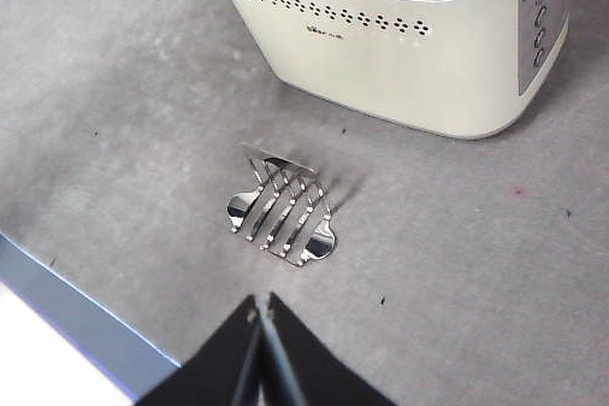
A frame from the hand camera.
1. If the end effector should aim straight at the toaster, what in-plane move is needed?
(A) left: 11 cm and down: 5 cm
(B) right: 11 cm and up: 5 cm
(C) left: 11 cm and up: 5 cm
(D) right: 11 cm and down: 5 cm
(B) right: 11 cm and up: 5 cm
